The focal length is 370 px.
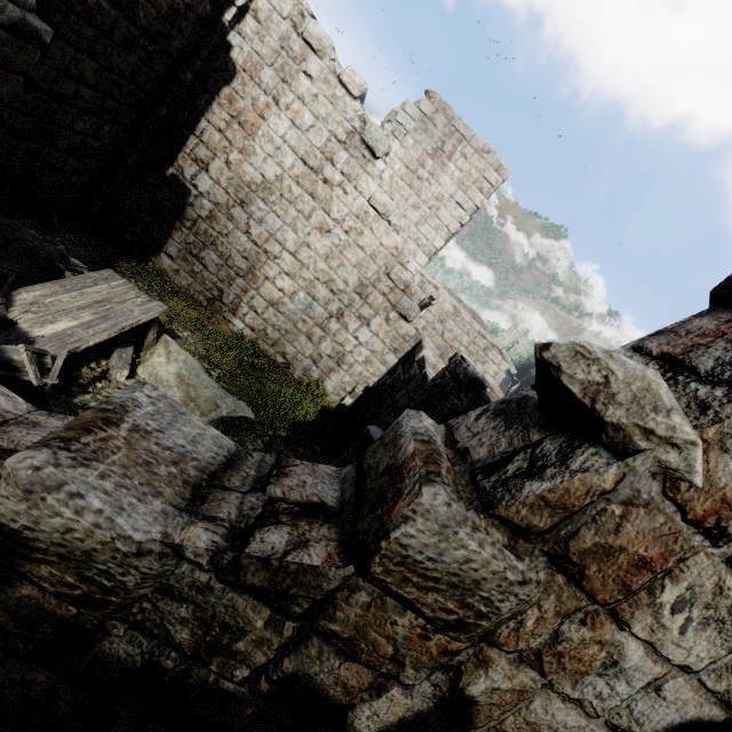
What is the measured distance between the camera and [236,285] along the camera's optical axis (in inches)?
400

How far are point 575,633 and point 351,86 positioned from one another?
1066 cm

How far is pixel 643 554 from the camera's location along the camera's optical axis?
1467 millimetres

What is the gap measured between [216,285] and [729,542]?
1076 cm

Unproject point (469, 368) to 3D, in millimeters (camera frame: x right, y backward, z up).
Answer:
(1662, -5875, -46)

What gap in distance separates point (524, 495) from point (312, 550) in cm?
88

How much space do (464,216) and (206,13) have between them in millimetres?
9488

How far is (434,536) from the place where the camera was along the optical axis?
54.3 inches

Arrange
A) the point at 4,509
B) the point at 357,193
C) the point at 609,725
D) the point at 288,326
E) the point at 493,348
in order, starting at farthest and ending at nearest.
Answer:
the point at 493,348, the point at 288,326, the point at 357,193, the point at 609,725, the point at 4,509

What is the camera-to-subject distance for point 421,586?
4.76ft

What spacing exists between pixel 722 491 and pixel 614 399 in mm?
506

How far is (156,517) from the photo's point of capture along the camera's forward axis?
146 centimetres

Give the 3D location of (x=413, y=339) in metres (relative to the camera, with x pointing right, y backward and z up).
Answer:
(1.39, -10.70, 0.79)

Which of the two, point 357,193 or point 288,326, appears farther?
point 288,326

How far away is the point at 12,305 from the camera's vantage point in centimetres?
521

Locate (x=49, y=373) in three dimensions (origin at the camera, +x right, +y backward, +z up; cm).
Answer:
(-385, -446, -9)

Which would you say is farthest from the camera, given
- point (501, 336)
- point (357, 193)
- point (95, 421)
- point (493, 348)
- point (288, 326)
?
point (501, 336)

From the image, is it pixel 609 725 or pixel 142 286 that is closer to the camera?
pixel 609 725

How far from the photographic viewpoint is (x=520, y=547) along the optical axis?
1446 millimetres

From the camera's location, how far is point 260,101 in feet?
29.0

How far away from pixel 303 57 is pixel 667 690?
1153 centimetres

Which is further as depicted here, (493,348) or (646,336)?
(493,348)

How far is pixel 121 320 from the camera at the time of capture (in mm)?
5766
